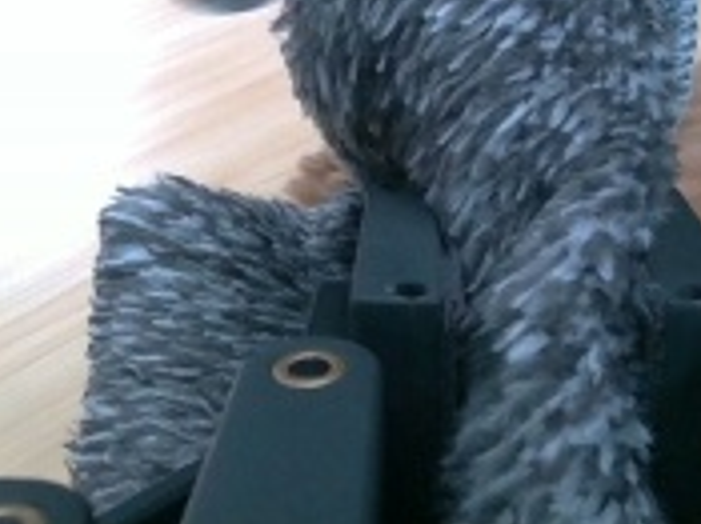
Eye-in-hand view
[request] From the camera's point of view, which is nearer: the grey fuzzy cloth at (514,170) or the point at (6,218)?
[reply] the grey fuzzy cloth at (514,170)
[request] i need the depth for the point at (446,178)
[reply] 9.7 cm
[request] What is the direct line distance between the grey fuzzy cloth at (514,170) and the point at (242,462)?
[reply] 4.4 cm
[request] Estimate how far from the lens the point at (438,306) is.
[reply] 8.3 cm
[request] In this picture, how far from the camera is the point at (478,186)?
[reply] 9.4 cm
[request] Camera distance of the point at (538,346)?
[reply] 8.1 cm
